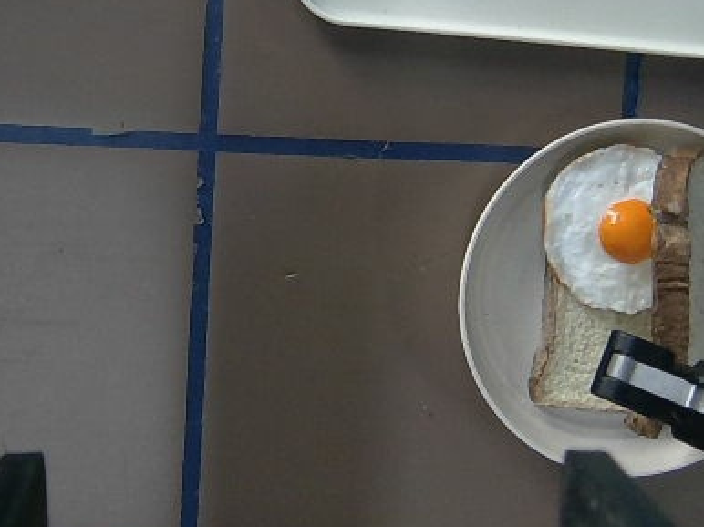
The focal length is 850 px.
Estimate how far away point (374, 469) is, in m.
0.49
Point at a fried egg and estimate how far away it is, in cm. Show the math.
Position in the image: (597, 217)
Endpoints: (597, 308), (603, 147)
Size in the image = √((603 - 597)² + (308 - 147)²) = 161 px
True size ≈ 8.8 cm
Depth = focal length × true size / size in the image = 850 × 8.8 / 161 = 46.5 cm
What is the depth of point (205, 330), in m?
0.48
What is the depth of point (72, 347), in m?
0.47
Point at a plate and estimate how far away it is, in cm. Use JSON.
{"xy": [504, 267], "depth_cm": 48.0}
